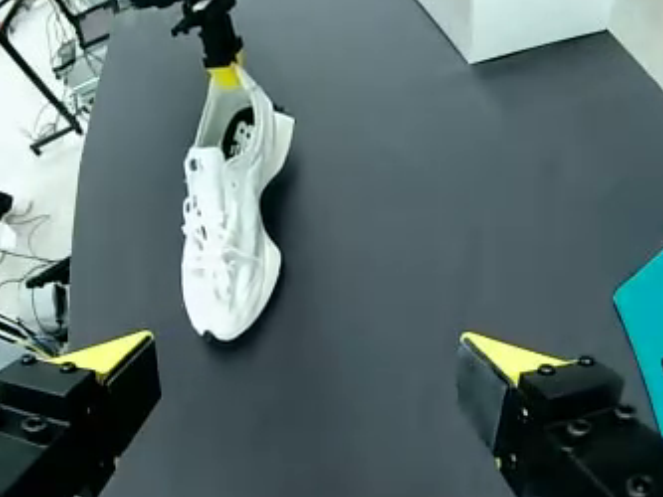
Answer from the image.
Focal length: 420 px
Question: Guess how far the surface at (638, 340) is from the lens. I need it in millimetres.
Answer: The camera is 361mm from the surface at (638, 340).

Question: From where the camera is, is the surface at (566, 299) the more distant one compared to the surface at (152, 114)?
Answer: Nope.

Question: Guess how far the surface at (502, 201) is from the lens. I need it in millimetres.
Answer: About 477mm from the camera.

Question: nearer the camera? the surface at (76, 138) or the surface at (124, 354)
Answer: The surface at (124, 354) is closer to the camera.

